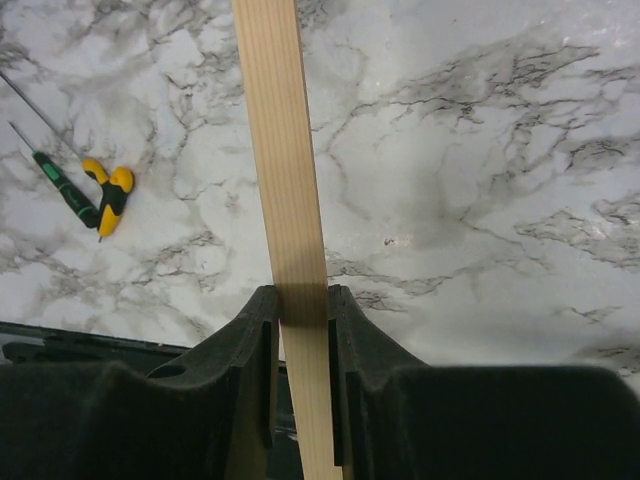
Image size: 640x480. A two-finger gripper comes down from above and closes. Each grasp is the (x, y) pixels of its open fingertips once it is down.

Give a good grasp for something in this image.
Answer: [[84, 181], [90, 233]]

